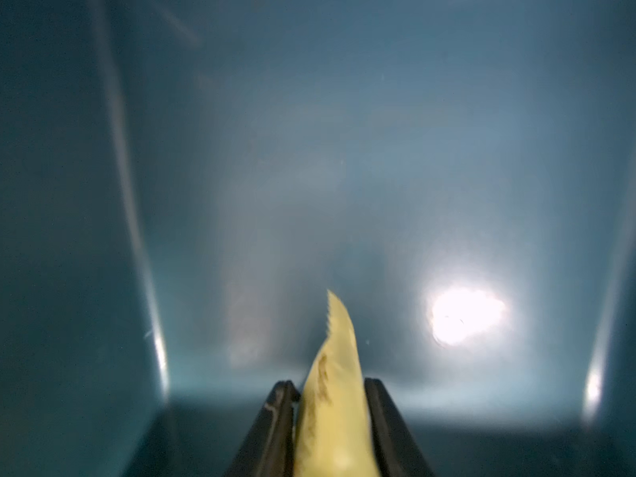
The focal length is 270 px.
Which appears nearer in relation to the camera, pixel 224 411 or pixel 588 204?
pixel 588 204

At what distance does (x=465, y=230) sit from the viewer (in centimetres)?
9.5

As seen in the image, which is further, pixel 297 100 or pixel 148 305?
pixel 148 305

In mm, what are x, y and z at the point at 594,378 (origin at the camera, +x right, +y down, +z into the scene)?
(102, 49, 99)

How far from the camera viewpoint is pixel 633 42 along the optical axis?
0.078 metres

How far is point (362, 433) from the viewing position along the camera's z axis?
6.9 cm

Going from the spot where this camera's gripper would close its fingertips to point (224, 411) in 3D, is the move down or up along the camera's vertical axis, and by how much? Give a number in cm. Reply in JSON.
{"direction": "down", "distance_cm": 2.4}

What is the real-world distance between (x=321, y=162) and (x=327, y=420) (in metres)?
0.075

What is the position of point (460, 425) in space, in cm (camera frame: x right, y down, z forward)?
(5.8, 7.1, 10.9)

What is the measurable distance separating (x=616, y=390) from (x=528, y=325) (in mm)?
39

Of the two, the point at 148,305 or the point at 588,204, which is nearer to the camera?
the point at 588,204

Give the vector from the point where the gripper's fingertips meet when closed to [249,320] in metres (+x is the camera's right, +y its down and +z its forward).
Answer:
(-0.029, -0.018, 0.017)

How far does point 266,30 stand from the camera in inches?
3.57

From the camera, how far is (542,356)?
0.099 meters

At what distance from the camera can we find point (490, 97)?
0.086 metres

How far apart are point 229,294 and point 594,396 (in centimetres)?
14.5

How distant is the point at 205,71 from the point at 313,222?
6.4 centimetres

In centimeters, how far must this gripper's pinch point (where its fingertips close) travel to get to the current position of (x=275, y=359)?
2.6

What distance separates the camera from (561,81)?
82 millimetres

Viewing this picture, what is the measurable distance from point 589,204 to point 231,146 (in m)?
0.124

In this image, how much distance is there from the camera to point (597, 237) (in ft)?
0.294

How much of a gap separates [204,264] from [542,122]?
0.423 ft

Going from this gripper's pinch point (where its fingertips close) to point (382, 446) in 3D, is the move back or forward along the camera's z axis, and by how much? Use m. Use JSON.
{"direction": "back", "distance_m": 0.030}

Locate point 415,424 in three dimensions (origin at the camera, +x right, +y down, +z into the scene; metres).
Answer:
(0.041, 0.073, 0.111)

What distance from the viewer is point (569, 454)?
10.5 centimetres
